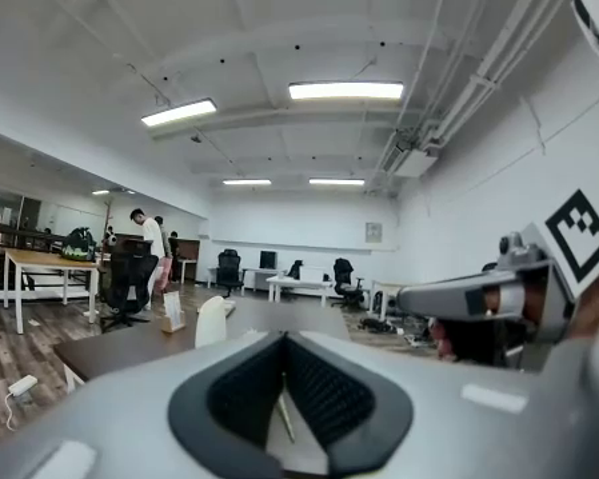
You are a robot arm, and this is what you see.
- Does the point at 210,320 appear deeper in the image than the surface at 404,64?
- No.
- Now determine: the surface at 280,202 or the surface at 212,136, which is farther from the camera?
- The surface at 280,202.
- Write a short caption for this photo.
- A gripper's view of a bright, white-walled workspace with desks, office chairs and people in the background.
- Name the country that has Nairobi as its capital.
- Nairobi is the capital of Kenya.
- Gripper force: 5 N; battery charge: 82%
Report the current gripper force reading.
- 5 N
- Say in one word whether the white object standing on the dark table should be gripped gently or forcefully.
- Gently
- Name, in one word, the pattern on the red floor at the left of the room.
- Woodgrain
